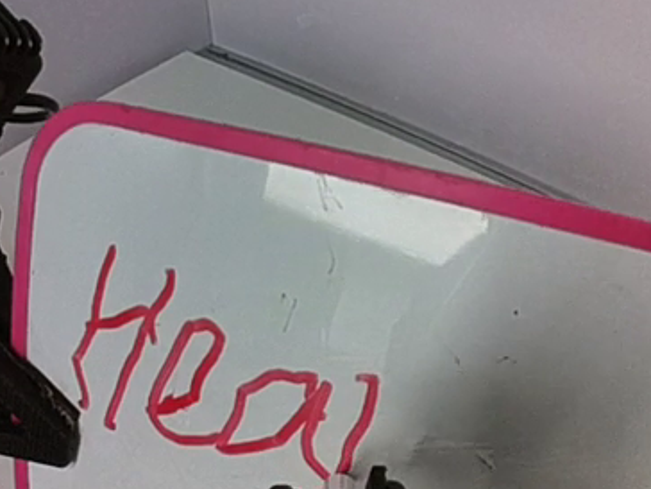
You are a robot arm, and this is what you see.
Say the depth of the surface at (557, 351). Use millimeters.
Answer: In this image, the depth of the surface at (557, 351) is roughly 123 mm.
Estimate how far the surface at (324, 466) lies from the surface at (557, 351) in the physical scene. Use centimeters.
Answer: In the real scene, the surface at (557, 351) and the surface at (324, 466) are separated by 5.8 cm, point to point.
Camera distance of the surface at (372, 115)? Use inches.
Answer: Looking through the camera, the surface at (372, 115) is about 25.6 in away.
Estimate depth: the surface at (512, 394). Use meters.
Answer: Measured from the camera, the surface at (512, 394) is 0.127 m away.
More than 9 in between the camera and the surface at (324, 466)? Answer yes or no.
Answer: No
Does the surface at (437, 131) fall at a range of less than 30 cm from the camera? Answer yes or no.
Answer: No
